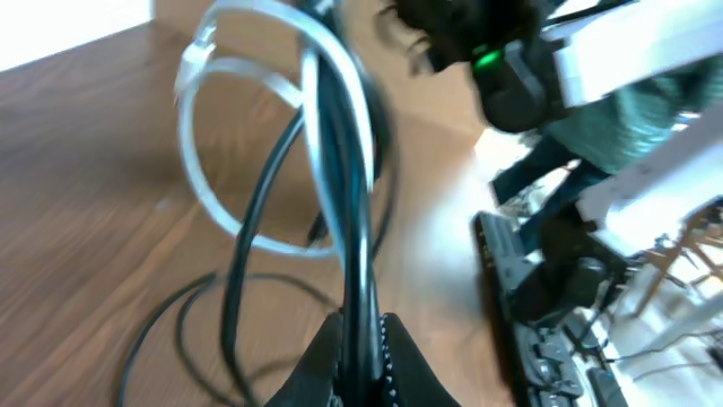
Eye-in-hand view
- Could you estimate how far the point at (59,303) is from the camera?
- Approximately 30.6cm.
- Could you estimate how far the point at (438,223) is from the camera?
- Approximately 58.5cm.
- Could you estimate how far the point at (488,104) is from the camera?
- Approximately 27.9cm.
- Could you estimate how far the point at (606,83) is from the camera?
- Approximately 25.9cm.
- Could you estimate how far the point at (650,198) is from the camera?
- Approximately 31.8cm.
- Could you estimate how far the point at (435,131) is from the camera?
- Approximately 87.8cm.
